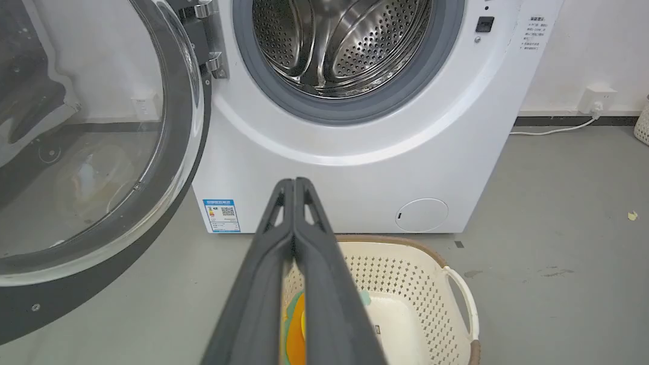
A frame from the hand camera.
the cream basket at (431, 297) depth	54cm
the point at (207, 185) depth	60cm
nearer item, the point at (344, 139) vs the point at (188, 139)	the point at (188, 139)
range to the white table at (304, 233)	not visible
